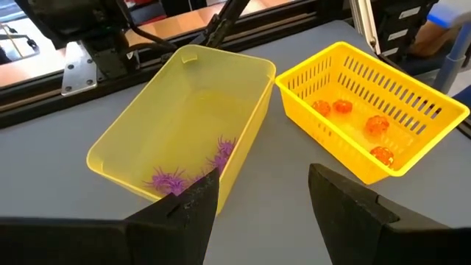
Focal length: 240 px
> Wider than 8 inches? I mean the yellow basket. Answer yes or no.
No
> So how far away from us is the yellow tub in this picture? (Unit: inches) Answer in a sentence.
The estimated depth of the yellow tub from the camera is 12.3 inches.
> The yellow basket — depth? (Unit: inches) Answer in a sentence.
The range from the camera to the yellow basket is 11.5 inches.
